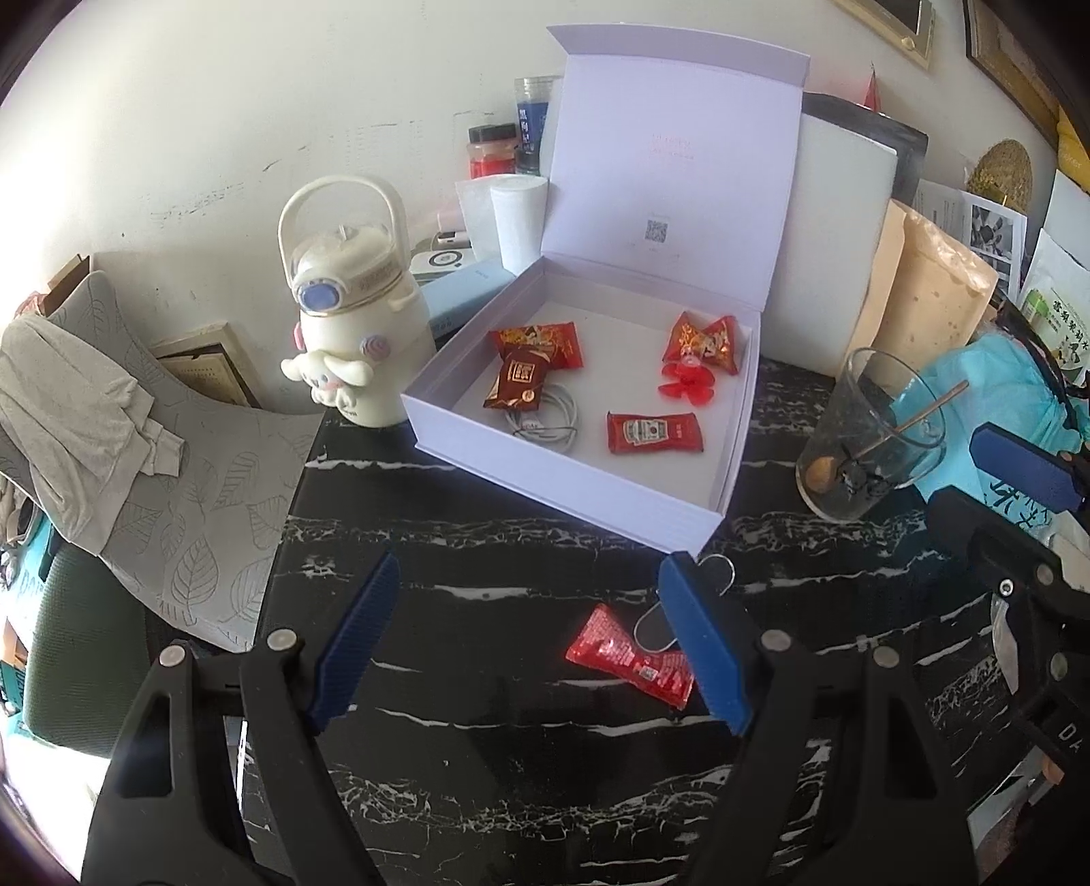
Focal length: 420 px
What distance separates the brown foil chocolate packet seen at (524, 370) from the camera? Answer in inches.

12.6

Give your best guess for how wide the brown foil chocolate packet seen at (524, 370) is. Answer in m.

0.035

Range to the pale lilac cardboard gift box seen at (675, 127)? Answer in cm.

27.5

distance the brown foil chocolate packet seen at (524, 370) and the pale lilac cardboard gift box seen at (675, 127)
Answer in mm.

258

